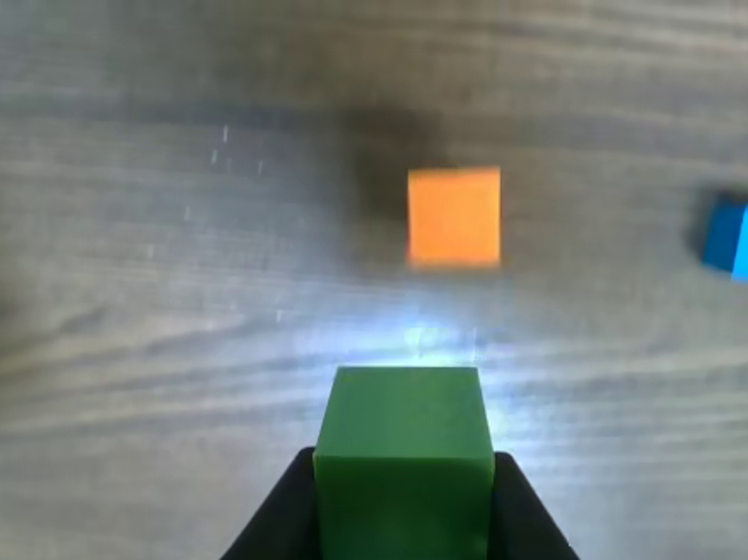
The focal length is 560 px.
What's the grasp width for the small orange cube at (x=451, y=193)?
Answer:
about 2.9 centimetres
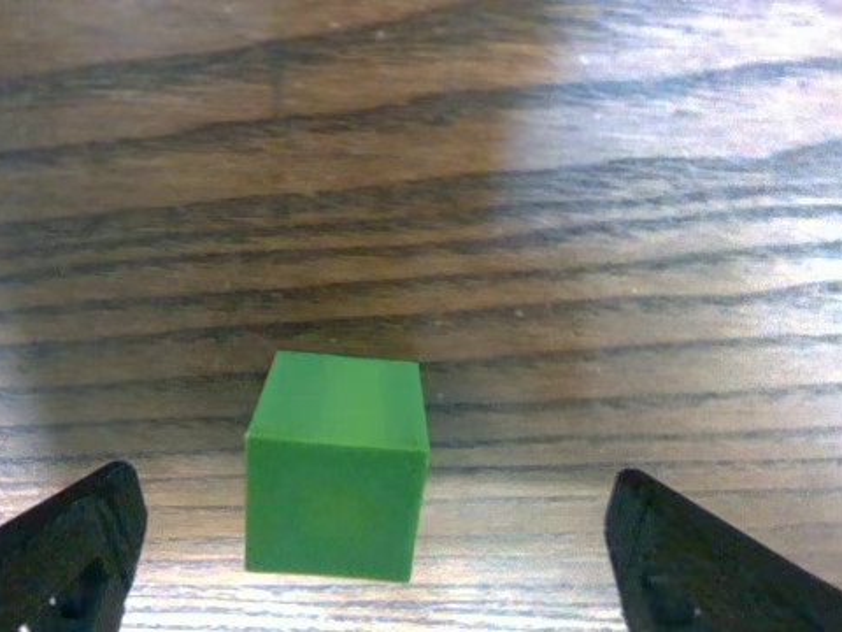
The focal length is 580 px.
What's the grasp width for the green cube?
Answer:
about 2.4 centimetres
